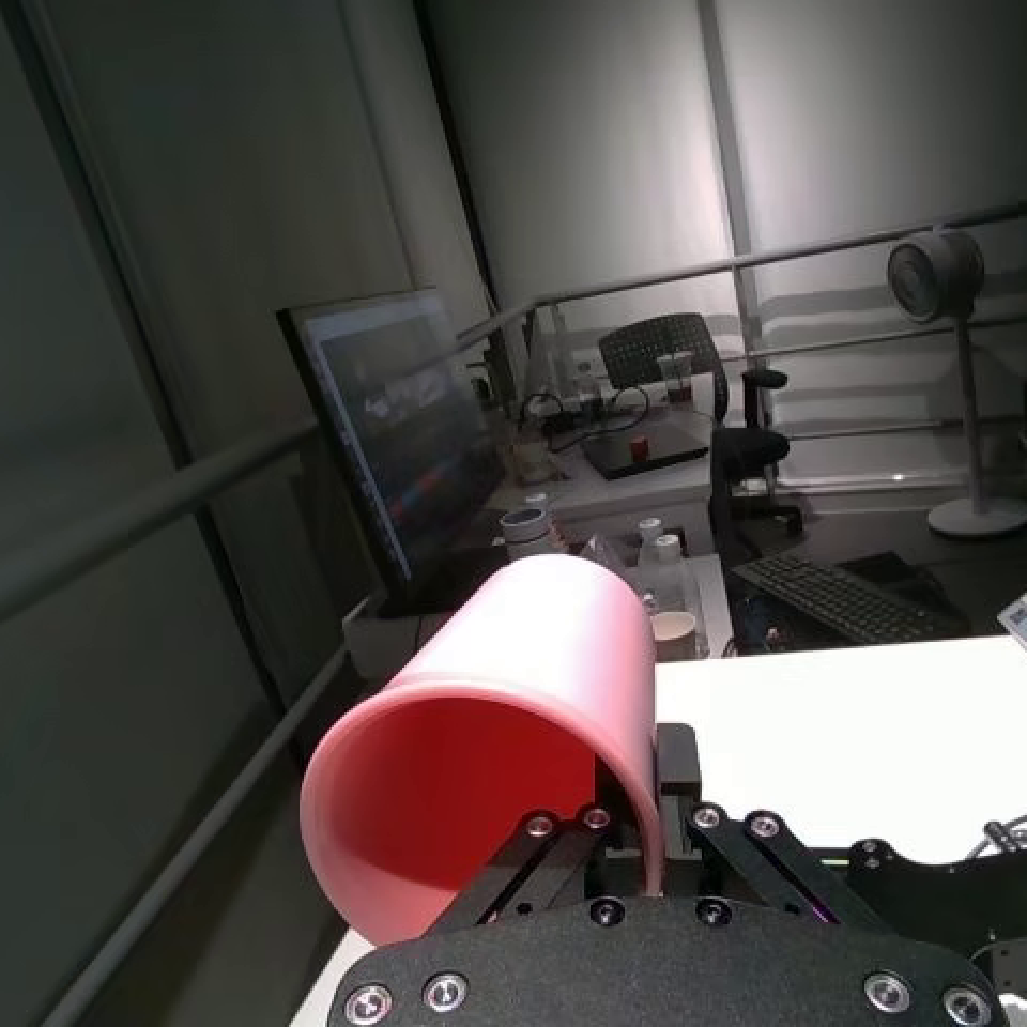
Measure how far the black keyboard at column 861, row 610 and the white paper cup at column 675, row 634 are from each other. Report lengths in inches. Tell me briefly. Close to 13.1 in.
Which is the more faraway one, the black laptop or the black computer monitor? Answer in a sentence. The black laptop is further away.
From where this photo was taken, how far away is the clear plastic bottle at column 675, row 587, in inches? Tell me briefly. Estimated at 44.6 in.
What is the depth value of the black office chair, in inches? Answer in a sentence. It's 116.5 in away.
